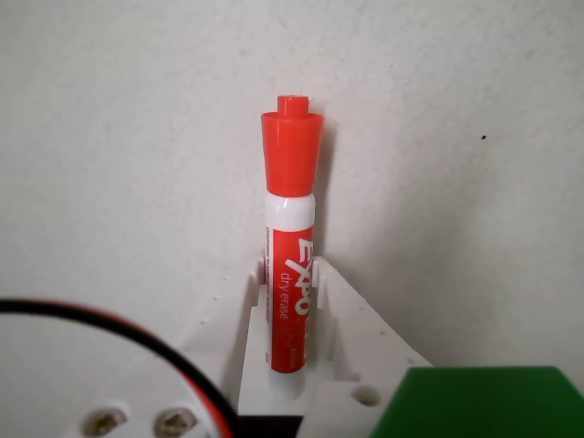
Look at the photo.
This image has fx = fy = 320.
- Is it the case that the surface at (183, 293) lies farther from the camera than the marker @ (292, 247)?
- yep
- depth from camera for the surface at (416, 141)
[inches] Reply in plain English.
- The estimated depth of the surface at (416, 141) from the camera is 4.5 in.
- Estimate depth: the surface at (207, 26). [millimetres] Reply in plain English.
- Looking through the camera, the surface at (207, 26) is about 104 mm away.
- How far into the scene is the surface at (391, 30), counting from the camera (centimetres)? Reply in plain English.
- Measured from the camera, the surface at (391, 30) is 10.1 cm away.
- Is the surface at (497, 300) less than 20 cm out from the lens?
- yep
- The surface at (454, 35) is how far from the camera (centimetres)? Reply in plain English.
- The surface at (454, 35) appears at a camera distance of 10.0 cm.
